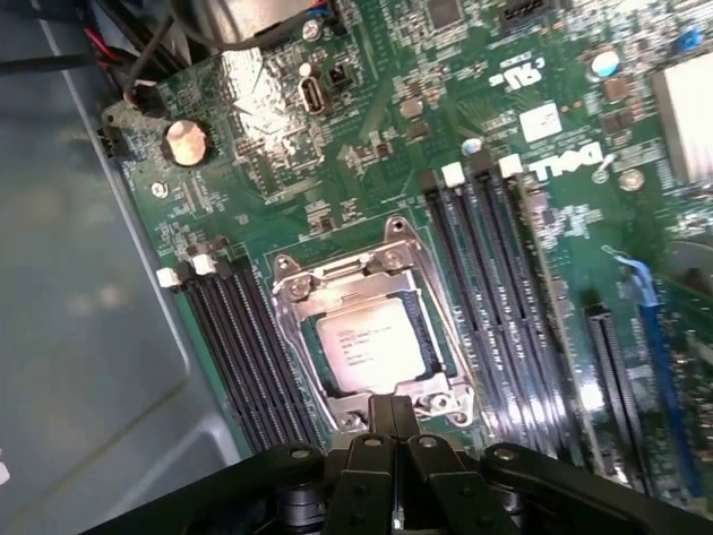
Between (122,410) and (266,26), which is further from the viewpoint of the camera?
(266,26)

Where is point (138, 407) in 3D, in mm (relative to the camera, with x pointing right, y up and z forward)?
(-94, -61, 190)

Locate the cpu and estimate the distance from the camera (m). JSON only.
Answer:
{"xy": [369, 343], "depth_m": 0.203}

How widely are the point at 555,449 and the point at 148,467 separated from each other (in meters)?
0.18

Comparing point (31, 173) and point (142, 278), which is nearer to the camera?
point (31, 173)

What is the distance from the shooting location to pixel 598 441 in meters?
0.20

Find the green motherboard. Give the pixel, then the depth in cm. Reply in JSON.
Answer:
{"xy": [369, 131], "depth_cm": 19.0}

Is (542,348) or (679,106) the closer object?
(679,106)

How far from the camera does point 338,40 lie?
0.18 meters

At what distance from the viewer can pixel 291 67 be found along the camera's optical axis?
0.628 ft

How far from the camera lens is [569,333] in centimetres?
19.1

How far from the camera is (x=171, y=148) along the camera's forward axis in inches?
8.08

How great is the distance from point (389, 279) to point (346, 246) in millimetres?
26

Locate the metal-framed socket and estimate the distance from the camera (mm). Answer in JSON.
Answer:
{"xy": [293, 293], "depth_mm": 207}

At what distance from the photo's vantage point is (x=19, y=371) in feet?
0.48

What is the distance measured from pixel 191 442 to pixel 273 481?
0.479 ft

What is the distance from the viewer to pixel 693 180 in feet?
0.56

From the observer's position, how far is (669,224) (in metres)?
0.17

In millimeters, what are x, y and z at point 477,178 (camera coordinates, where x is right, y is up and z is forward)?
(47, 34, 172)

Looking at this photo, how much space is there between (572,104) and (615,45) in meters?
0.02
